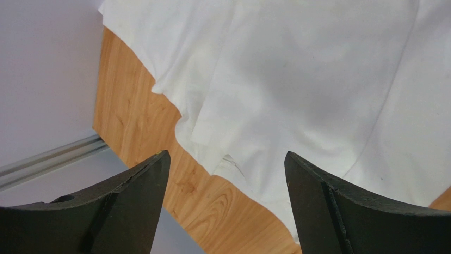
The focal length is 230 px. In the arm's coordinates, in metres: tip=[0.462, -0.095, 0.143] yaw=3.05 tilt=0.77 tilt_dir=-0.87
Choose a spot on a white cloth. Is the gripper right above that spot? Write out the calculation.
White cloth: at (312, 78)
Going straight down, the gripper lands at: (295, 113)
Gap right in the picture ≈ 0.013 m
Gap up in the picture ≈ 0.038 m
Picture right, in the arm's axes = (cos(yaw), sin(yaw)) = (cos(3.05), sin(3.05)) = (-0.996, 0.091)
Picture up, in the arm's axes = (-sin(yaw), cos(yaw)) = (-0.091, -0.996)
Move = gap right · picture right + gap up · picture up = 0.013 · (-0.996, 0.091) + 0.038 · (-0.091, -0.996) = (-0.016, -0.037) m
Goal = tip + move = (0.462, -0.095) + (-0.016, -0.037) = (0.446, -0.132) m
Length of the move = √((-0.016)² + (-0.037)²) = 0.040 m
Lined up (within 0.02 m)? 0.040 ≥ 0.02, so no
